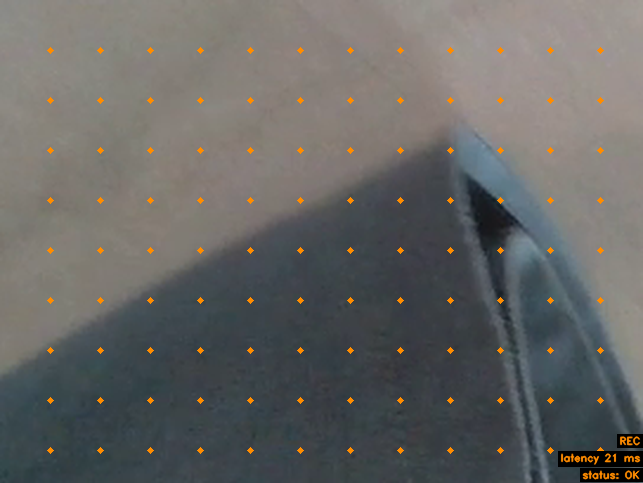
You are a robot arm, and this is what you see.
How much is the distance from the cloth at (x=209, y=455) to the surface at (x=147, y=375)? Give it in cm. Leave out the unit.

1.9

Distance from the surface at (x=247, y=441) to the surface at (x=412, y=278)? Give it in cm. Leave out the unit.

3.9

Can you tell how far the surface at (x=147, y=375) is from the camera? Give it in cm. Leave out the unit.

17.0

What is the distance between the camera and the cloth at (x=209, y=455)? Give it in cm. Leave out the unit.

16.1

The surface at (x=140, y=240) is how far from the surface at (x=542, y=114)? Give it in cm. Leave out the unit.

7.5

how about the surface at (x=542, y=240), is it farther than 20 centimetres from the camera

no

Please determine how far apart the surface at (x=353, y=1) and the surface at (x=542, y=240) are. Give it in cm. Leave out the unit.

5.1

